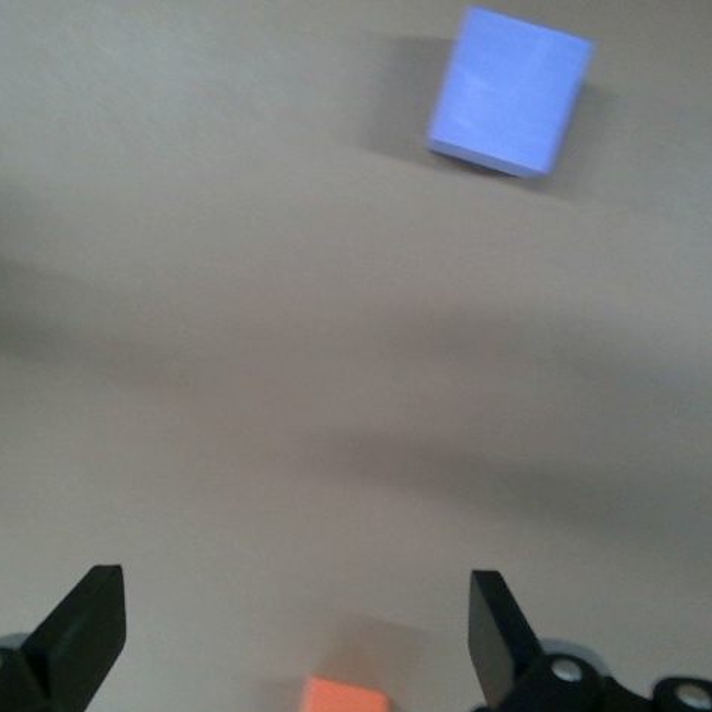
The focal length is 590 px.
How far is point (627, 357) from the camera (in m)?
0.367
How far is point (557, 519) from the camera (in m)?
0.402
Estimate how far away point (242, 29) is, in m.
0.334
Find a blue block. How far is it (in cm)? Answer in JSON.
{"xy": [513, 76], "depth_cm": 27.7}
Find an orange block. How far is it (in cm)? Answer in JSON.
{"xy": [334, 705], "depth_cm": 43.7}
